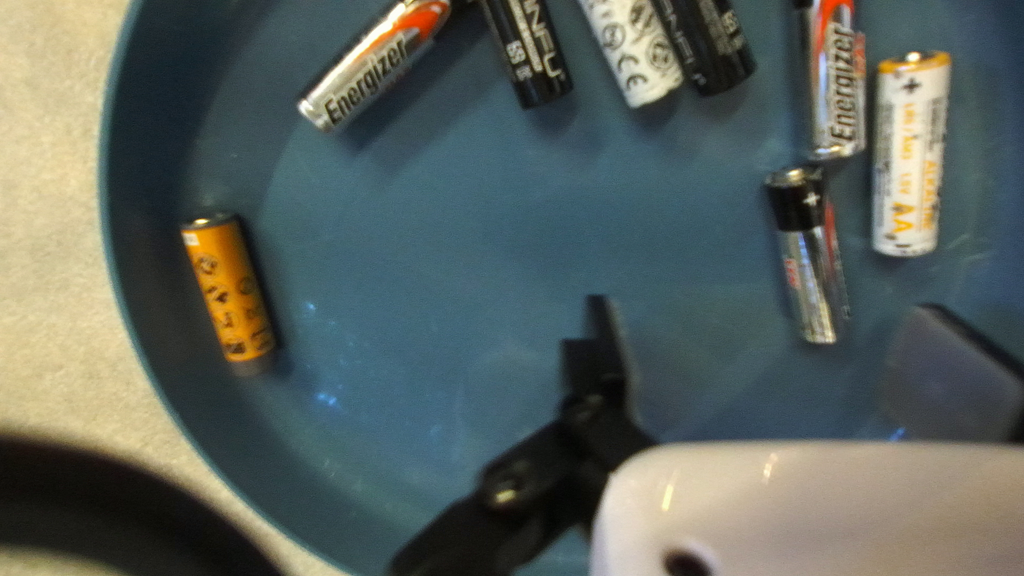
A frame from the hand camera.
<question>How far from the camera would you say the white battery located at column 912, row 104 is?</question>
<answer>13.2 cm</answer>
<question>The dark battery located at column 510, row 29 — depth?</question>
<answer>12.8 cm</answer>
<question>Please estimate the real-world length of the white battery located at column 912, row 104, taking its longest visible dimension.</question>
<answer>5.0 cm</answer>
